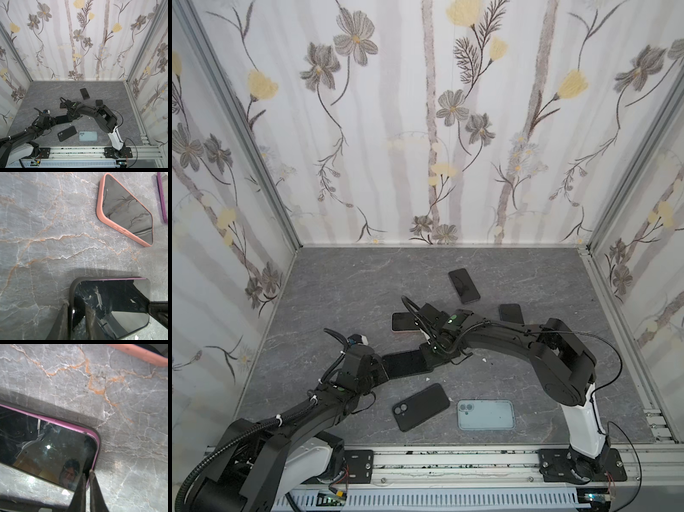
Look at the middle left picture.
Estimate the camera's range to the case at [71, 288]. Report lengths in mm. 99 mm
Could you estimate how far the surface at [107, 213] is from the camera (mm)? 136 mm
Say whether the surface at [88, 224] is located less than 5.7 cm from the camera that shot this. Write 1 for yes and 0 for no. 0
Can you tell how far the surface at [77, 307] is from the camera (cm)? 9.4 cm
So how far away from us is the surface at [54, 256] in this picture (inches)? 3.9 in
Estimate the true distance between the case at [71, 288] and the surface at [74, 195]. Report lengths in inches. 4.3 in
